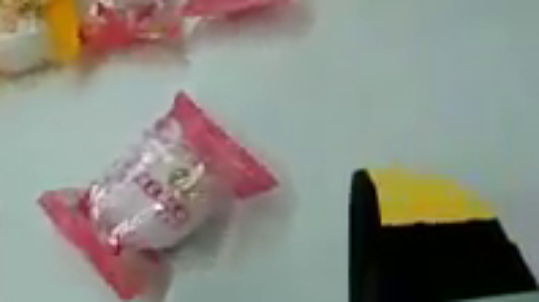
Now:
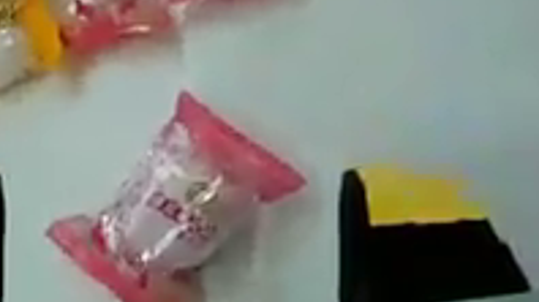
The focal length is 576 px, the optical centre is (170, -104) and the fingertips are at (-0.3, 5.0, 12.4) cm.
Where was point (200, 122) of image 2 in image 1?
[192, 120]
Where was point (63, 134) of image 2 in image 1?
[67, 120]
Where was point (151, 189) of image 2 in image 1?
[138, 169]
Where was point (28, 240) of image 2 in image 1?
[21, 211]
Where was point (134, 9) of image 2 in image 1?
[150, 18]
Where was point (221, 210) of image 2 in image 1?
[199, 197]
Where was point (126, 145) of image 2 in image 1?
[122, 132]
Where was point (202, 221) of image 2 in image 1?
[179, 204]
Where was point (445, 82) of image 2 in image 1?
[422, 118]
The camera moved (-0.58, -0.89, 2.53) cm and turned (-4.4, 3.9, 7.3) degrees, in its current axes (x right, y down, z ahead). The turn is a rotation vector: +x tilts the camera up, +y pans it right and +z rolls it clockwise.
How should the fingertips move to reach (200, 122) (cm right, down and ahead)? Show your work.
In image 1: (192, 120)
Lens distortion: large, but it mostly cancels out here
With the camera's turn undone = (192, 120) rotated by (4.4, -3.9, -7.3) degrees = (178, 68)
Shift in y = 68 − 122 = -54 px
Pixels from centre = 68 − (-104) = 172 px
Depth = (focal length × move down − pixels from centre × move ahead) ÷ shift = (576 × (-0.89) − 172 × 2.53) ÷ (-54) = (-512.64 − 435.16) ÷ (-54) = -947.8 ÷ (-54) = 17.6 cm
Right of the camera ≈ 1.0 cm
Down from the camera ≈ 7.3 cm
Offset = (right, down, depth) − fingertips = (1.0, 7.3, 17.6) − (-0.3, 5.0, 12.4) = (1.3, 2.3, 5.2) cm
Between the fingers? no
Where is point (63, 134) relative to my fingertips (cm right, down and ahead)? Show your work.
In image 1: (67, 120)
Lens distortion: large, but it mostly cancels out here
With the camera's turn undone = (67, 120) rotated by (4.4, -3.9, -7.3) degrees = (56, 86)
Shift in y = 86 − 134 = -48 px
Pixels from centre = 86 − (-104) = 190 px
Depth = (focal length × move down − pixels from centre × move ahead) ÷ shift = (576 × (-0.89) − 190 × 2.53) ÷ (-48) = (-512.64 − 480.7) ÷ (-48) = -993.34 ÷ (-48) = 20.7 cm
Right of the camera ≈ -4.1 cm
Down from the camera ≈ 9.3 cm
Offset = (right, down, depth) − fingertips = (-4.1, 9.3, 20.7) − (-0.3, 5.0, 12.4) = (-3.8, 4.3, 8.3) cm
Between the fingers? no
